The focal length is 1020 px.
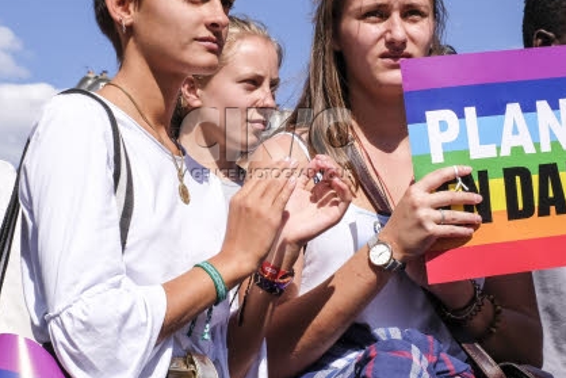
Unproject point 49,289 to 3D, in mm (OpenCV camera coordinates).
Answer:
(-519, 222, 2259)

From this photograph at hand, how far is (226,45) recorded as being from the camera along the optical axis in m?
5.30

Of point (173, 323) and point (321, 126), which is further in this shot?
point (321, 126)

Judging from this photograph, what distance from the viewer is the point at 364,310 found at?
3.06 meters

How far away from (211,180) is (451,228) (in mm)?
696

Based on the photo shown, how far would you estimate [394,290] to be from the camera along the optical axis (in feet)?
10.3

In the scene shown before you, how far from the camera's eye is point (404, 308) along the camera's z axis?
3131 millimetres

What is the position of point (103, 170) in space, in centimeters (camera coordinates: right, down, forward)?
(-41, -4, 233)

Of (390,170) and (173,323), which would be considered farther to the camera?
(390,170)

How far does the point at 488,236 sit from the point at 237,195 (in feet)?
2.67

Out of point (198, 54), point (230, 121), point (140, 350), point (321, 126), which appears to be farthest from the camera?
point (230, 121)

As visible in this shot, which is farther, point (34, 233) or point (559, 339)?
point (559, 339)

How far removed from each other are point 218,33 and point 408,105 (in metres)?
0.60

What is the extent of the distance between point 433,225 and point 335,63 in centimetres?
89

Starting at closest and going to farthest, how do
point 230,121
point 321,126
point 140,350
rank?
point 140,350
point 321,126
point 230,121

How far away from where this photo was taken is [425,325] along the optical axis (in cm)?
313

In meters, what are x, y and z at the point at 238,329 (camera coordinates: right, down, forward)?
(-0.12, 0.40, 2.88)

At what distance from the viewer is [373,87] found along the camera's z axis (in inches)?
133

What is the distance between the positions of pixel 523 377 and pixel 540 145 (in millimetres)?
686

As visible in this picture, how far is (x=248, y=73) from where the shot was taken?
5.30 meters

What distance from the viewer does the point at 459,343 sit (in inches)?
120

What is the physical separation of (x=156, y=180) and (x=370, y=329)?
862 mm

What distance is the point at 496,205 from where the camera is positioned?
301 centimetres
